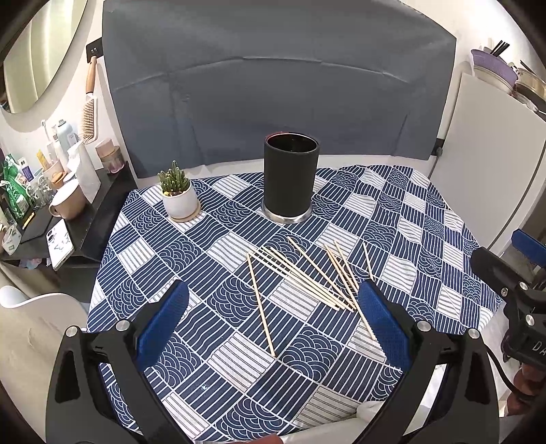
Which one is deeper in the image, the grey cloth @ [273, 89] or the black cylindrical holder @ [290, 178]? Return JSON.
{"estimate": "grey cloth"}

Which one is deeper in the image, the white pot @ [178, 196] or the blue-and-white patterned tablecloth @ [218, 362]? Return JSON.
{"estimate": "white pot"}

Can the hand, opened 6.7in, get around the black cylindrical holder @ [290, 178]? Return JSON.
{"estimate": true}

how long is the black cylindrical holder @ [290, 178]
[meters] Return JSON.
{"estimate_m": 0.195}

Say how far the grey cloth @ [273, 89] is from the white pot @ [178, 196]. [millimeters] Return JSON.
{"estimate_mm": 365}

